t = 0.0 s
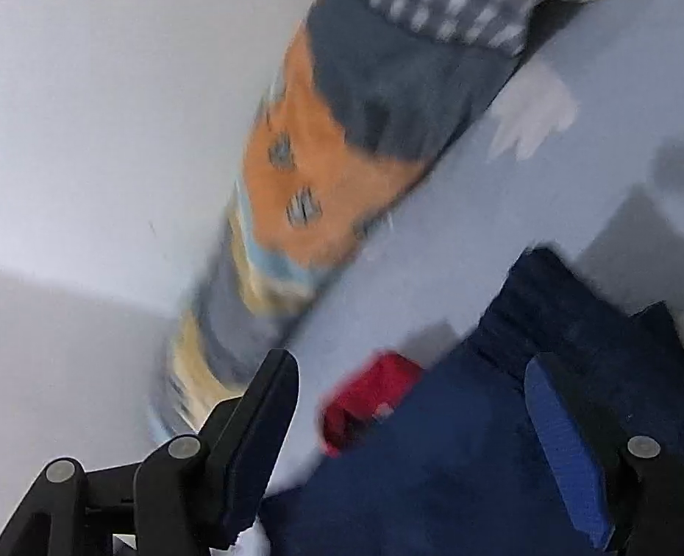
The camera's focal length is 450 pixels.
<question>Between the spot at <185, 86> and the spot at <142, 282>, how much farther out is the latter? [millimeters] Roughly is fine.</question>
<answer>~441 mm</answer>
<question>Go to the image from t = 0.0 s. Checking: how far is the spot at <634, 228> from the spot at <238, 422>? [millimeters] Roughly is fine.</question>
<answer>~188 mm</answer>
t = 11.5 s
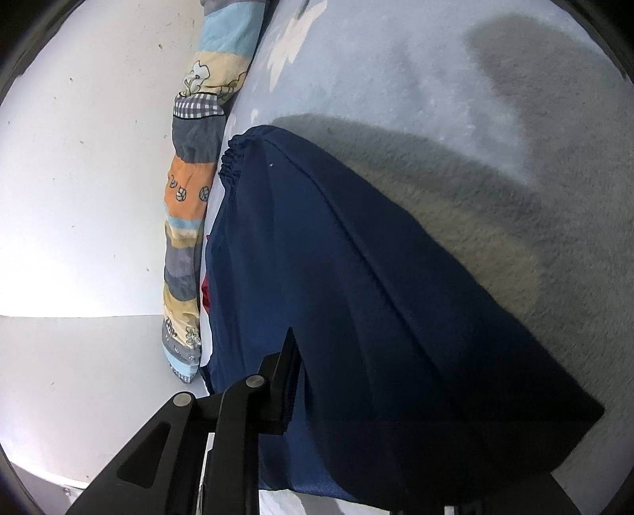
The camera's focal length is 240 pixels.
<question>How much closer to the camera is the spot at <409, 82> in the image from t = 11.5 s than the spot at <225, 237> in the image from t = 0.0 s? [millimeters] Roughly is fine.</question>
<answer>499 mm</answer>
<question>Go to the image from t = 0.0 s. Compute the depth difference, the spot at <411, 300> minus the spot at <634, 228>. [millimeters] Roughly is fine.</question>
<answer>~186 mm</answer>
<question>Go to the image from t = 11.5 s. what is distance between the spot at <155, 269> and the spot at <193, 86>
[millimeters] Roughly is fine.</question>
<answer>~1095 mm</answer>
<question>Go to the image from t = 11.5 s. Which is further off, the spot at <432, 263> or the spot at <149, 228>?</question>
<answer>the spot at <149, 228></answer>
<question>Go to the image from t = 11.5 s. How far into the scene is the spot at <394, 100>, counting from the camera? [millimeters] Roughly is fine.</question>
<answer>~82 mm</answer>
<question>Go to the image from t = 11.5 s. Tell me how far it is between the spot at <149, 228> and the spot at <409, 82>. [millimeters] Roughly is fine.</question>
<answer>~1296 mm</answer>
